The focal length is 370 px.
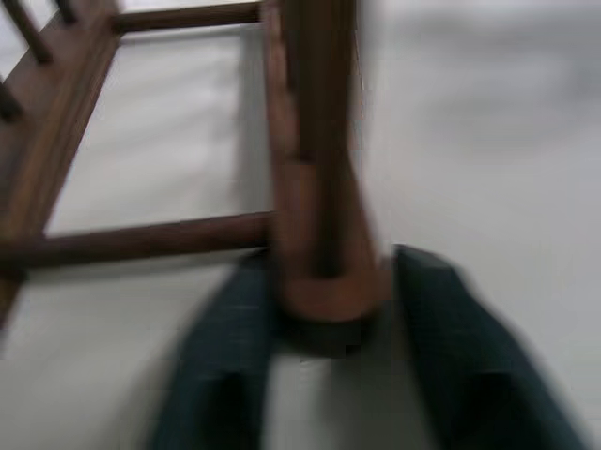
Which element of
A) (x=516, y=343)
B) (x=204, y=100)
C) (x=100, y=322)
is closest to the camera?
(x=516, y=343)

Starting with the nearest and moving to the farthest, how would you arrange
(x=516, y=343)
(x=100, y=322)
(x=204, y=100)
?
(x=516, y=343) → (x=100, y=322) → (x=204, y=100)

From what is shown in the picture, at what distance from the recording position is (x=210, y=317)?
78 millimetres

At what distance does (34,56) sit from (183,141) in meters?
0.10

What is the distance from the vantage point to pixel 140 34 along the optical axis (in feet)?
0.68

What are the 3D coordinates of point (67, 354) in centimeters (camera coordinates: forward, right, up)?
(9.2, -5.9, -3.2)

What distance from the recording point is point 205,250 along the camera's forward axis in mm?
109

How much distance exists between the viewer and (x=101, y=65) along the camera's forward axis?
0.19 meters

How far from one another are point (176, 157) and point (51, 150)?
2.08 inches

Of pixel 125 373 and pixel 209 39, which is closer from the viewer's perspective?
pixel 125 373

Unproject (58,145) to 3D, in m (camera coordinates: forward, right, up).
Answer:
(0.147, -0.097, 0.033)

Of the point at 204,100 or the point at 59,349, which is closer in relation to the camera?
the point at 59,349

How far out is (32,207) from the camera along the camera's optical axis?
0.13 m

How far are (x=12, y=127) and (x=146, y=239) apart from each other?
8.6 cm

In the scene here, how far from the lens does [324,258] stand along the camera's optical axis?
0.08m

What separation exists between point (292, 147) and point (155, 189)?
0.05 metres

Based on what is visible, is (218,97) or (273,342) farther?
(218,97)

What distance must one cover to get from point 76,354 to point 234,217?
55 millimetres

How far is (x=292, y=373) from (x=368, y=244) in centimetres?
3.5

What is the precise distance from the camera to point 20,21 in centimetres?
15.0

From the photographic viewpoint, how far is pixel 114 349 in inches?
3.59

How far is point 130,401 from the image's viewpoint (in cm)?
8.4

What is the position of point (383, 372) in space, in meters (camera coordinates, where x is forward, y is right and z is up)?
(0.082, 0.018, -0.033)
